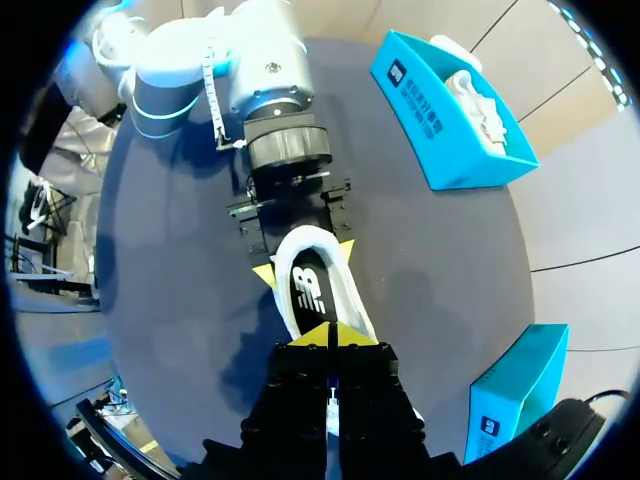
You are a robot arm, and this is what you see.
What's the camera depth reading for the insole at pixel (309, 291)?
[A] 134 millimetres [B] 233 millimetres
B
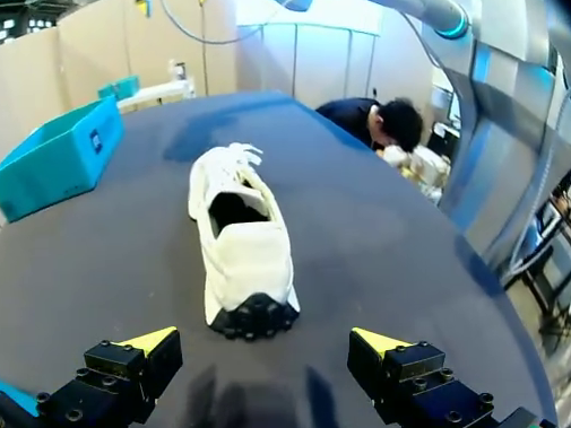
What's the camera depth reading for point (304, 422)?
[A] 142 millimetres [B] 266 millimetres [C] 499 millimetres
A
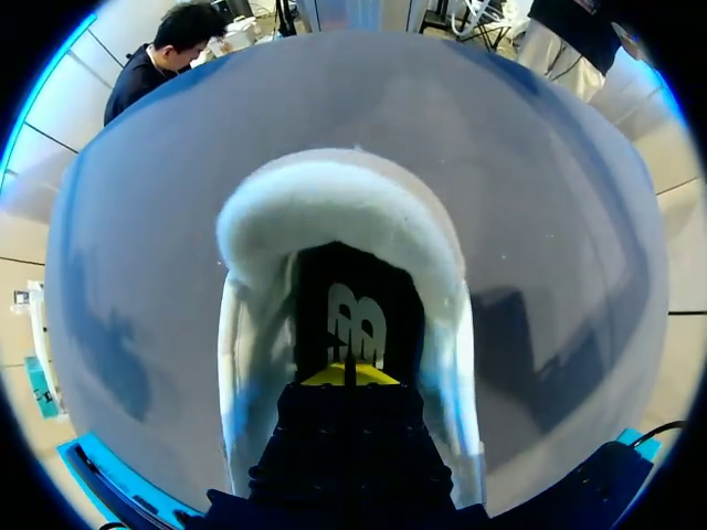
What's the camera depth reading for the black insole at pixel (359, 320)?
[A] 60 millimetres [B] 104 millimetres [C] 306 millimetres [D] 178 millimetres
B
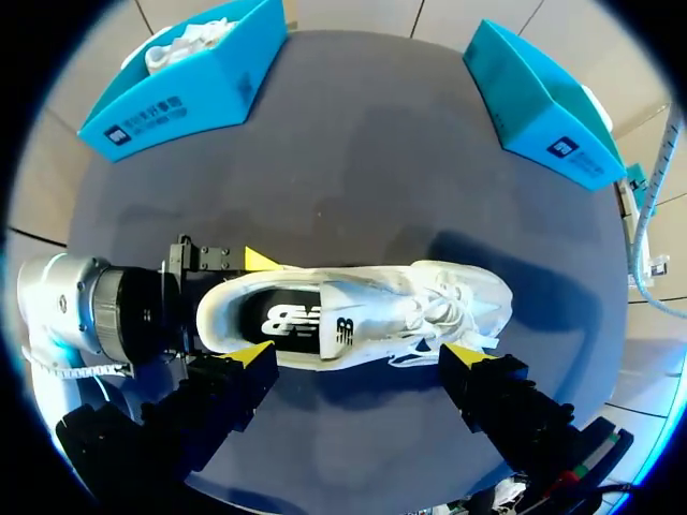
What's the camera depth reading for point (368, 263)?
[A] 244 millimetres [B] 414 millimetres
A
